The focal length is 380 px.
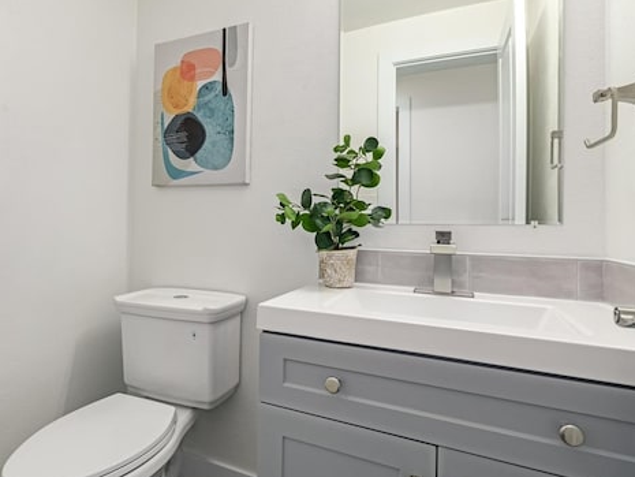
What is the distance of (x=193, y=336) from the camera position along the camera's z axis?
122cm

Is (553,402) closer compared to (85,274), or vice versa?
(553,402)

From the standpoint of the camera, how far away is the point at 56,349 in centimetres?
127

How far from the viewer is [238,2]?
1.44 metres

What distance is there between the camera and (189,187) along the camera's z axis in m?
1.49

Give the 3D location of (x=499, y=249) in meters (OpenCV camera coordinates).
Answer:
(0.52, 0.03, 1.19)

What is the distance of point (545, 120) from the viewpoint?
117 centimetres

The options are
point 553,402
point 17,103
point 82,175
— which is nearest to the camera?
point 553,402

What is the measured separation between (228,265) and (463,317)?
812 millimetres

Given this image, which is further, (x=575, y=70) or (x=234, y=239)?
(x=234, y=239)

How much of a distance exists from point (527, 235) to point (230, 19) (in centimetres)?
128

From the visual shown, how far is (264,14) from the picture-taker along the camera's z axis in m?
1.40

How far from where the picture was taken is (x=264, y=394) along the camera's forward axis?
93 cm

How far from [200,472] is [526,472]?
1.21 meters

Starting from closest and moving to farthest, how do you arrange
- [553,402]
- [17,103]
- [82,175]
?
1. [553,402]
2. [17,103]
3. [82,175]

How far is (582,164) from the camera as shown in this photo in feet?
3.70

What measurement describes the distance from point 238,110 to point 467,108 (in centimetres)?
77

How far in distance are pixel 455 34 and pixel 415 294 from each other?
802 mm

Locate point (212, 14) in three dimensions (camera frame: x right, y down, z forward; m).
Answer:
(-0.42, -0.88, 1.48)

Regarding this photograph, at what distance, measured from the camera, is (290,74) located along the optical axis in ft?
4.48

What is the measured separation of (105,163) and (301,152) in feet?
2.64

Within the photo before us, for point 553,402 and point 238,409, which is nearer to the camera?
point 553,402

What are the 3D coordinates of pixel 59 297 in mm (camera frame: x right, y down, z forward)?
(-936, 213, 1283)
